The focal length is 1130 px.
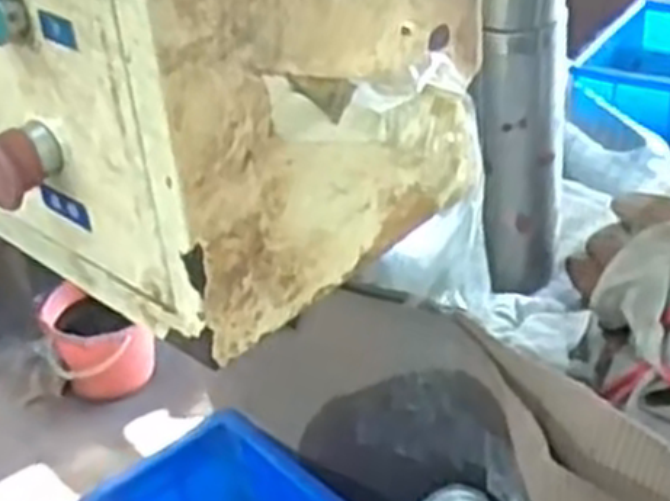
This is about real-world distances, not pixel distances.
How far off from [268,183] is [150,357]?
1.680 m

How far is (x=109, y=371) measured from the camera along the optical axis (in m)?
2.113

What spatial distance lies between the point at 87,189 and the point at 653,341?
0.312m

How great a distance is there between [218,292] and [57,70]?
0.121 meters

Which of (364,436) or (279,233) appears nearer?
(279,233)

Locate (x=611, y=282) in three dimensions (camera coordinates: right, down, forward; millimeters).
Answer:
(164, 19, 679)

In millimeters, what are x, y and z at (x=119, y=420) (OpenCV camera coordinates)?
(-417, 329, 2190)

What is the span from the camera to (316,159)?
51.3cm

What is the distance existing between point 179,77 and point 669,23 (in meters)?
0.792

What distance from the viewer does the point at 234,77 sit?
45.9 centimetres

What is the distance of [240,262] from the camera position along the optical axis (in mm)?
502

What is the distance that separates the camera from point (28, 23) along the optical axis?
19.10 inches

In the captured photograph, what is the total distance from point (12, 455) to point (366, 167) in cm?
174.0

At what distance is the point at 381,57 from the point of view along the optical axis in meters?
0.523

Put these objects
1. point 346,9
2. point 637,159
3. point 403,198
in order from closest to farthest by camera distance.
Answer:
point 346,9 < point 403,198 < point 637,159

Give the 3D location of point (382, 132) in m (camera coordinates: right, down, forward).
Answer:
(0.023, -0.057, 0.541)

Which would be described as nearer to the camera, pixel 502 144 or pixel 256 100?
pixel 256 100

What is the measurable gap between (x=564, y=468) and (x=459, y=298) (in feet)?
0.397

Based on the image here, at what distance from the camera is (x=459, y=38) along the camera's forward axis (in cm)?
56.4

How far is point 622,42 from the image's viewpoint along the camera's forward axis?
111.3cm

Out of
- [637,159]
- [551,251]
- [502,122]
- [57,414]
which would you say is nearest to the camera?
[502,122]

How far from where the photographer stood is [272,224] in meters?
0.506

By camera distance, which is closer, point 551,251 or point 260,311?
point 260,311
